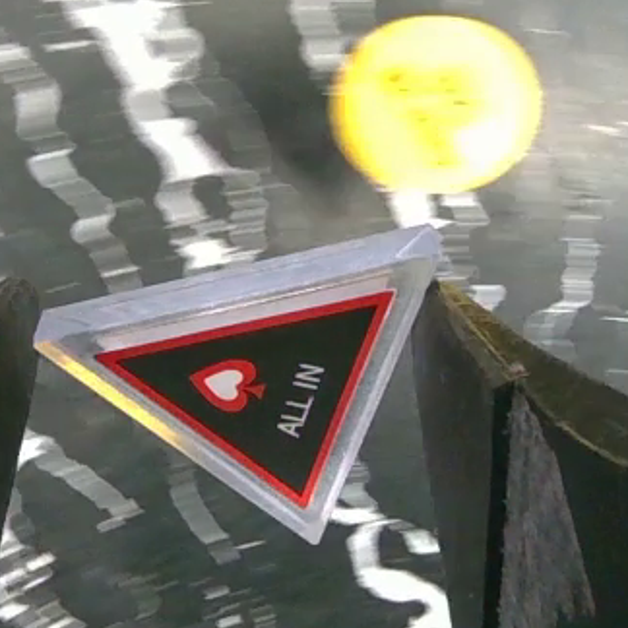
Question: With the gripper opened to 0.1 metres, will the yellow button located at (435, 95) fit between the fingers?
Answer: yes

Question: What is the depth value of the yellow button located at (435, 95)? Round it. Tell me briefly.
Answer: The yellow button located at (435, 95) appears at a camera distance of 23 centimetres.

